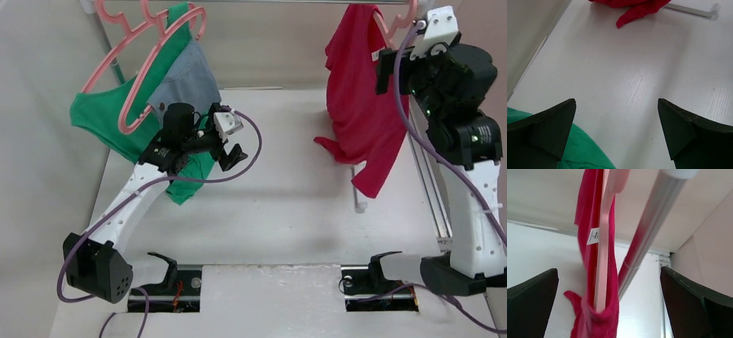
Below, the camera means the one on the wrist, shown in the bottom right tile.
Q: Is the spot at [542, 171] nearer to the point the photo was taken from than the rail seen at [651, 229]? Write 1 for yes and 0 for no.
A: 0
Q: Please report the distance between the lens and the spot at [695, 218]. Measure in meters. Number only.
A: 0.656
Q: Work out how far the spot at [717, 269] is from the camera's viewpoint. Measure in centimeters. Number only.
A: 54.7
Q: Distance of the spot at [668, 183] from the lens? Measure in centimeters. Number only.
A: 10.6
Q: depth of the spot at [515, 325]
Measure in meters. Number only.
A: 0.086
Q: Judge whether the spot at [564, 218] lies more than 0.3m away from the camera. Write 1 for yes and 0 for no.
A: 1
